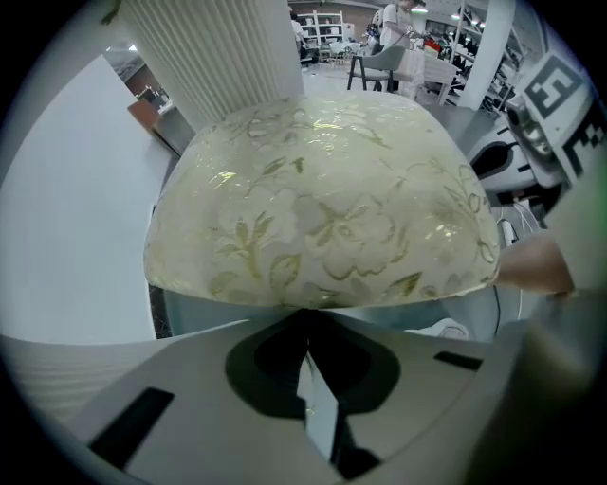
How much distance lies between point (207,308) and point (210,302), point to point (centimetres)? Tell me briefly.
Best guess: 2.9cm.

Tell me how far into the scene point (207,308) sits, measured from the camera. I need it in centimetres. Tell me briefly.
Maybe 50.0cm.

How far away from the viewer does point (210,302) sit (centimetres)? Answer in a sentence.
It's about 51.0cm away.

